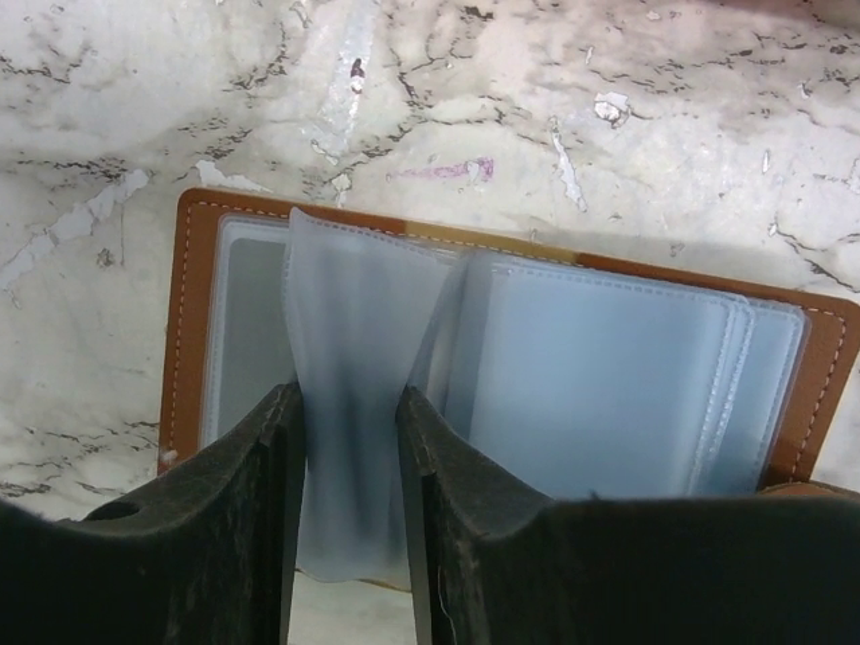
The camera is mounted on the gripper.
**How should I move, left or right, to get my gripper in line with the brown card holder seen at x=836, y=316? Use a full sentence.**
In the photo, the brown card holder seen at x=836, y=316 is found to the right of the gripper.

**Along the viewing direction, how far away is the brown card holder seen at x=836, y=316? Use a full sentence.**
The distance from the camera to the brown card holder seen at x=836, y=316 comes out to 140 millimeters.

